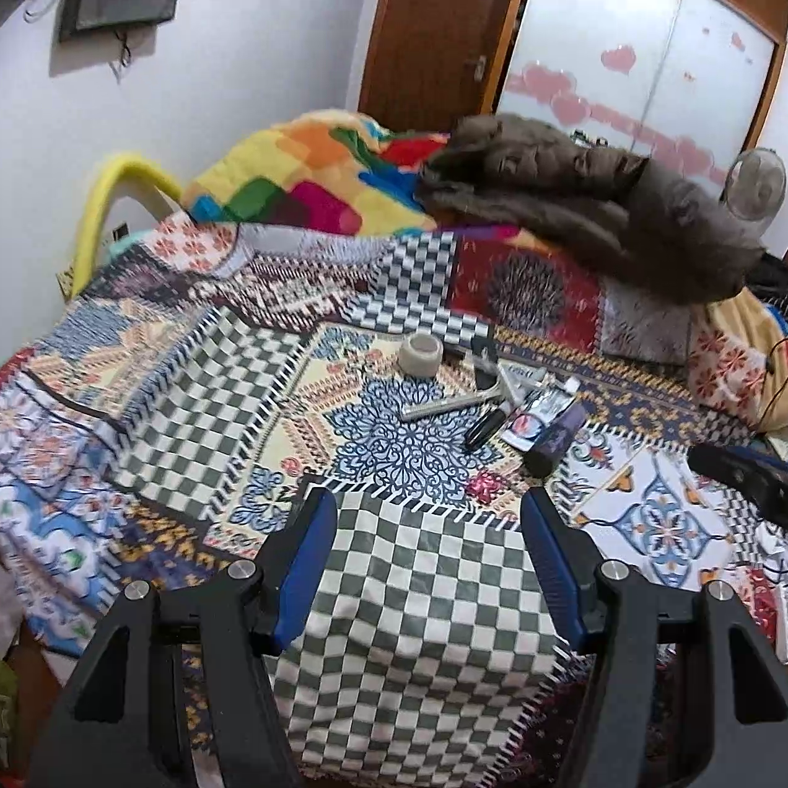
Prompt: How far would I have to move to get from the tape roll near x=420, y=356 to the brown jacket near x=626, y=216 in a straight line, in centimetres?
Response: Around 34.8 centimetres, point to point.

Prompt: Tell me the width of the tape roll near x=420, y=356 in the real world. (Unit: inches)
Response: Close to 1.5 inches.

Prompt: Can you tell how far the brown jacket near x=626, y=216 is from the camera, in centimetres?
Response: Estimated at 41.1 centimetres.

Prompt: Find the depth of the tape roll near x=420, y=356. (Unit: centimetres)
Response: Depth: 32.4 centimetres.

